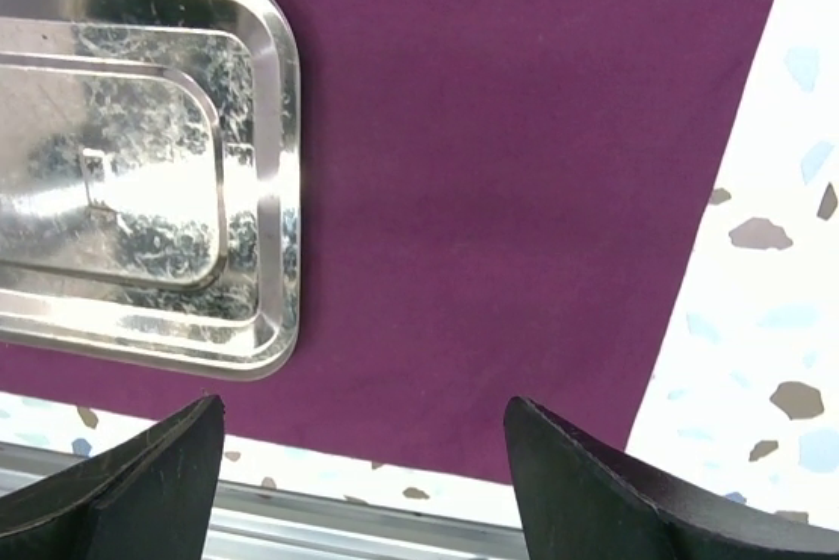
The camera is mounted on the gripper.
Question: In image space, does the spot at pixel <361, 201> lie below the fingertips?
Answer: no

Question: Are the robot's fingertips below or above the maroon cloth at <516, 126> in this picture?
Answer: below

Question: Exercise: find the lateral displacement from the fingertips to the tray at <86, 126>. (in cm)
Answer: 11.4 cm left

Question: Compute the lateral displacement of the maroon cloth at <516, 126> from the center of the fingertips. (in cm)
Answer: 5.3 cm right

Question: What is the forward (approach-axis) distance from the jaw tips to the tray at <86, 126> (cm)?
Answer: ~13.8 cm

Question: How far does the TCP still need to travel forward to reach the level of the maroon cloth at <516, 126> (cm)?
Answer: ~10.7 cm

